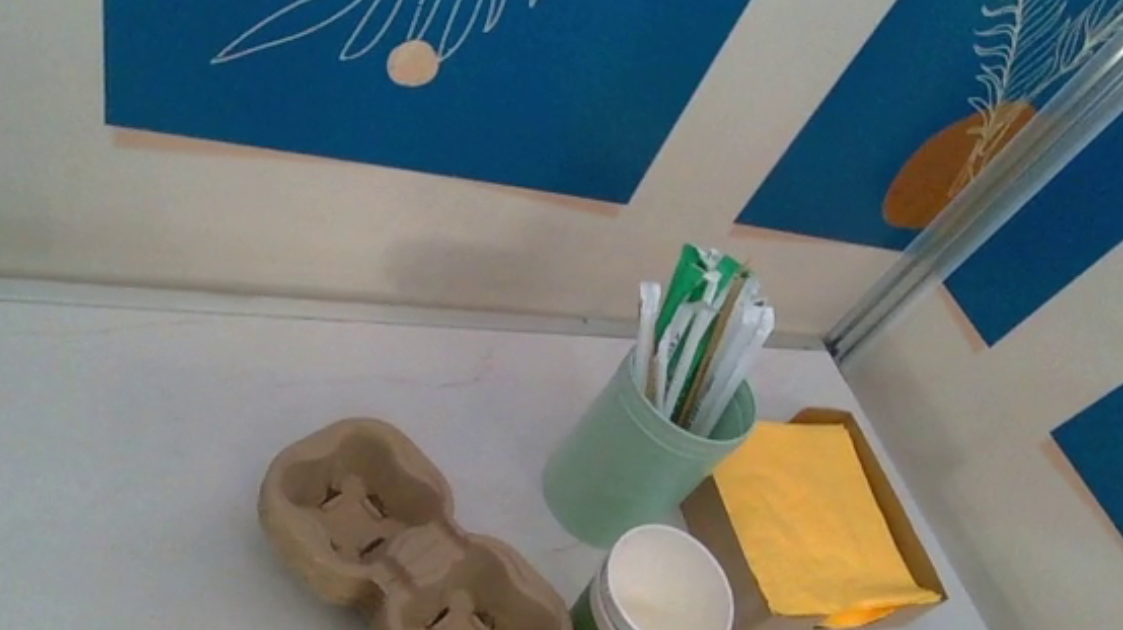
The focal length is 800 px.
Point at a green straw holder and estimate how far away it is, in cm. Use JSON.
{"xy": [625, 466], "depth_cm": 57.7}
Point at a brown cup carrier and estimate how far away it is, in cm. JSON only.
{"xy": [355, 507], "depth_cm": 53.7}
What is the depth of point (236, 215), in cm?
61.2
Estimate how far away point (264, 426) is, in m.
0.589
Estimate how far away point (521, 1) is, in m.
0.536
